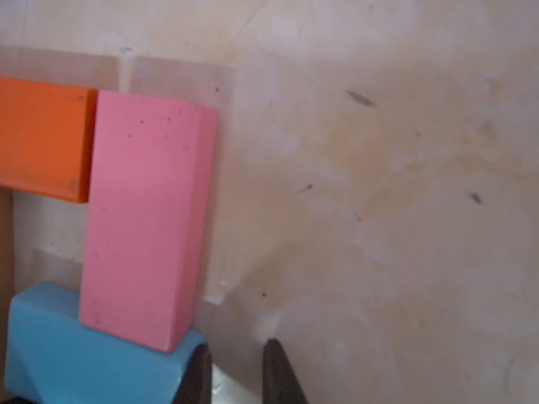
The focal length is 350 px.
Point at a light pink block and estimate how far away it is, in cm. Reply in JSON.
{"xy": [155, 135], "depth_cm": 8.5}
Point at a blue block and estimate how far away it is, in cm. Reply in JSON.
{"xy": [100, 380], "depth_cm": 9.6}
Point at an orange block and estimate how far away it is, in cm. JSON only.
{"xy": [4, 133], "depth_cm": 9.7}
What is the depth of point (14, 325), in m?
0.10
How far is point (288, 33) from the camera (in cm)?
8.9
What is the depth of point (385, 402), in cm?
9.0
